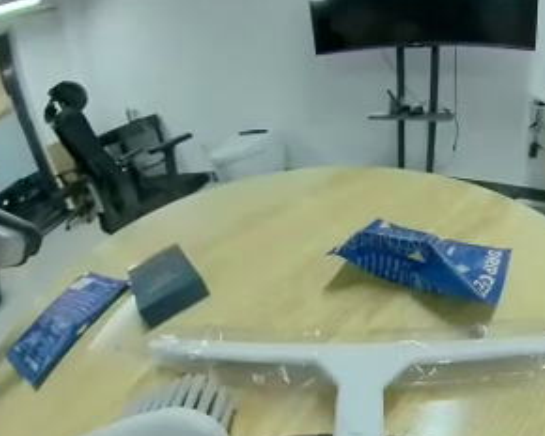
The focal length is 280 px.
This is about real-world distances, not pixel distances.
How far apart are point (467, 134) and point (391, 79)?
0.947 m

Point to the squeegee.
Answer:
(359, 361)

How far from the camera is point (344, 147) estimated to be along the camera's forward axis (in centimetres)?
337.0

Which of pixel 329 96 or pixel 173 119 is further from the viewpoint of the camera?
pixel 173 119

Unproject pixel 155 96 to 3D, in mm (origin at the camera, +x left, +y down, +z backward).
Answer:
(1901, -1961, -4681)

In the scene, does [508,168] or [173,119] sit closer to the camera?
[508,168]

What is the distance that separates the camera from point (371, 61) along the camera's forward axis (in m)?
2.794

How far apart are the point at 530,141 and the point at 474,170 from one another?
65.3cm

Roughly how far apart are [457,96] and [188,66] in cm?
346.0

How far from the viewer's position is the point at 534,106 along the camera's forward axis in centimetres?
200.5

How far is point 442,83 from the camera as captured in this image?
2464 millimetres

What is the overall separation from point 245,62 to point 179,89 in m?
1.253

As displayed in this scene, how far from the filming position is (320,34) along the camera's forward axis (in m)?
2.385

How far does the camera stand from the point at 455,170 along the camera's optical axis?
2713mm

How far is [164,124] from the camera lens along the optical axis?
4841mm

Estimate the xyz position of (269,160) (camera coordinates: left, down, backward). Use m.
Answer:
(0.040, -0.670, -3.478)

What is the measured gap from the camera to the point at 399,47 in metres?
2.229

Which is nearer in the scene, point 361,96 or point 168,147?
point 168,147
